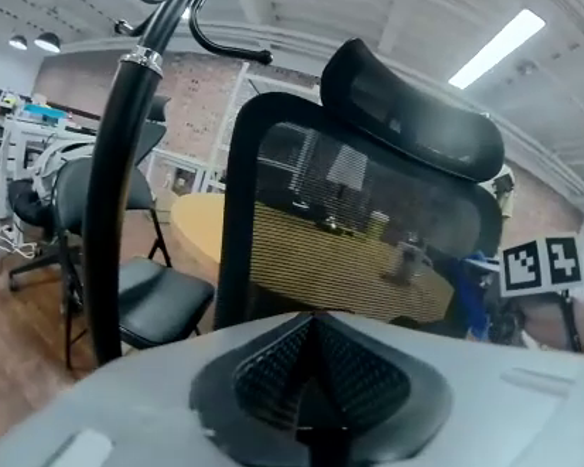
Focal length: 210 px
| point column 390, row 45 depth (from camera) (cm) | 164.2 |
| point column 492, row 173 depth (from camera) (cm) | 28.3 |
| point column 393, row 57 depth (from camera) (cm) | 205.0 |
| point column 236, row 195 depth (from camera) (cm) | 26.6 |
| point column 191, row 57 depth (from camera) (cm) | 257.1 |
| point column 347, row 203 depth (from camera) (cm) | 29.5 |
